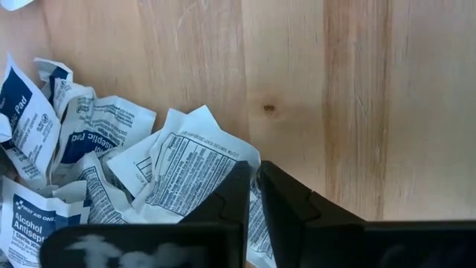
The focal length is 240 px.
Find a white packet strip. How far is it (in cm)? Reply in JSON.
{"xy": [108, 123], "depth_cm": 10.8}
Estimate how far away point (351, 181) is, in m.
0.107
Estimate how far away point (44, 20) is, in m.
0.108
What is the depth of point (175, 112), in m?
0.109
